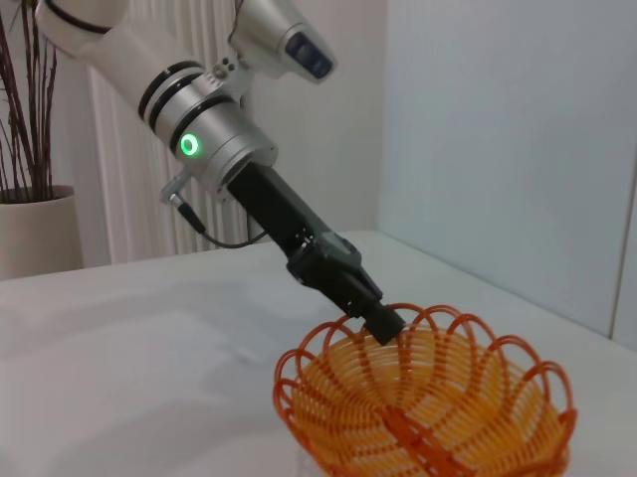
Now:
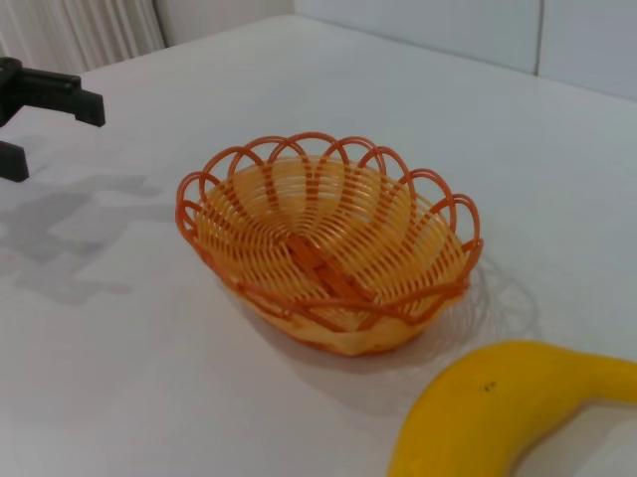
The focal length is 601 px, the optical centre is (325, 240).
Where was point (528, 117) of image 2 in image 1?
[600, 381]
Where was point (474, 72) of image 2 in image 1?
[547, 321]
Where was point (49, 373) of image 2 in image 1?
out of view
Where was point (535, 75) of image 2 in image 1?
[610, 338]
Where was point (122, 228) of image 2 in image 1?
[200, 421]
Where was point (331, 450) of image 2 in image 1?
out of view
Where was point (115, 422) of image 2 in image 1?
out of view
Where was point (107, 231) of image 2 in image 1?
[186, 421]
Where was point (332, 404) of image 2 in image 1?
out of view
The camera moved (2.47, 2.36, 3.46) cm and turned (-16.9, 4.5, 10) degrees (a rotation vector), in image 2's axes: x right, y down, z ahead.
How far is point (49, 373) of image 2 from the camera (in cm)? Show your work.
Same point in image 1: out of view, so can't triangulate
Depth ≈ 29.0 cm
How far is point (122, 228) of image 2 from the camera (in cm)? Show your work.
Same point in image 1: (200, 421)
Lens distortion: small
Without the rotation = (200, 421) rotated by (16.9, -4.5, -10) degrees = (174, 263)
Disparity in x = 174 − 122 = 52 px
Pixels from centre = 174 − 325 = -151 px
Depth = (focal length × move right − pixels from centre × move ahead) / disparity = (601 × 2.47 − (-151) × 3.46) / 52 = (1484.47 − (-522.46)) / 52 = 2006.93 / 52 = 38.6 cm
